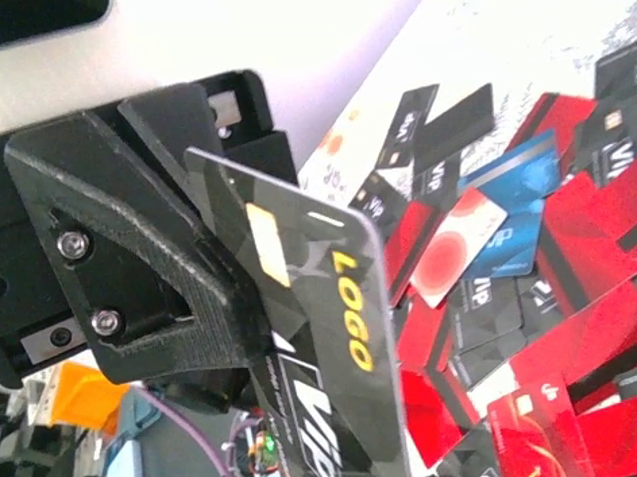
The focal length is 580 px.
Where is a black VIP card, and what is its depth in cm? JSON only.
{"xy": [416, 100], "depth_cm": 55.1}
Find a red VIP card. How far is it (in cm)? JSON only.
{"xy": [540, 449], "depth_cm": 32.5}
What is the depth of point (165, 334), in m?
0.12
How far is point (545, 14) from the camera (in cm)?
45.0
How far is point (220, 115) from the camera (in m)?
0.17
